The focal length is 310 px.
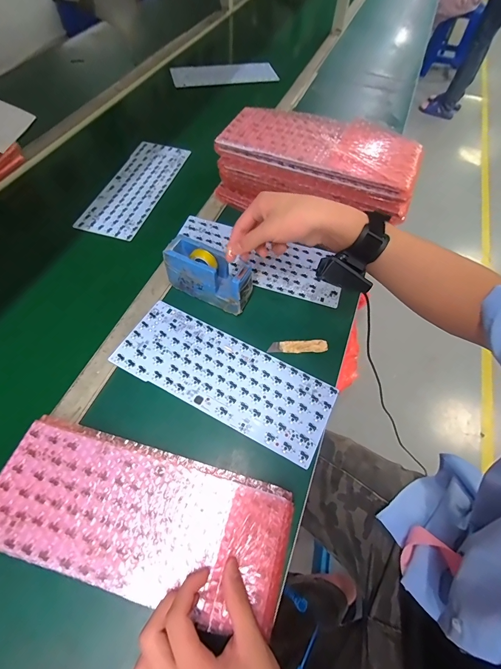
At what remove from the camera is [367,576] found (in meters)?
0.470

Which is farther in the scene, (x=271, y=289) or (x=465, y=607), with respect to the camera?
(x=271, y=289)

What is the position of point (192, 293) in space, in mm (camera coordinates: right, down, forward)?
(-93, -67, 505)

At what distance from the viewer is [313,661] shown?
0.455m

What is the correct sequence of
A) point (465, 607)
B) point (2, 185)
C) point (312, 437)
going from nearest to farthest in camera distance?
1. point (465, 607)
2. point (312, 437)
3. point (2, 185)

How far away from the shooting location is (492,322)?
13.84 inches

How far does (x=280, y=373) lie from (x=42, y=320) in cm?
48.4

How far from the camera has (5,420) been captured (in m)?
0.535

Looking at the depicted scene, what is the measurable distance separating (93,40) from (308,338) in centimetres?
110.8

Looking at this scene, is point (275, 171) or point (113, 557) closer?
point (113, 557)

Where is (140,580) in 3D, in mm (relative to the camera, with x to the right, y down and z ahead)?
(-108, 241, 307)

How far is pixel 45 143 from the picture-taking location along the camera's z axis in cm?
75.8

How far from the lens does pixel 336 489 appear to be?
19.71 inches

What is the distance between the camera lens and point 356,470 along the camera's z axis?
0.511 metres

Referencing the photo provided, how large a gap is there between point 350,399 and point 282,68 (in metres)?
1.627

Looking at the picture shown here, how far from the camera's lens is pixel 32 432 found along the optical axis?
0.368 metres

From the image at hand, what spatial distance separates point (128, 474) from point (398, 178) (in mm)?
530

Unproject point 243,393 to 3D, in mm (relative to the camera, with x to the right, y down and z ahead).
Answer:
(-10, 82, 437)

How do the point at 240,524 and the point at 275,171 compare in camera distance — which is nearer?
the point at 240,524

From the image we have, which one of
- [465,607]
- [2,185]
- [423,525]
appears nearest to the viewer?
[465,607]

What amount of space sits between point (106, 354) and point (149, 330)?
69 millimetres

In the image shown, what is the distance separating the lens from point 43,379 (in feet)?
1.952

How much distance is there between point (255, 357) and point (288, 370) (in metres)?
0.051
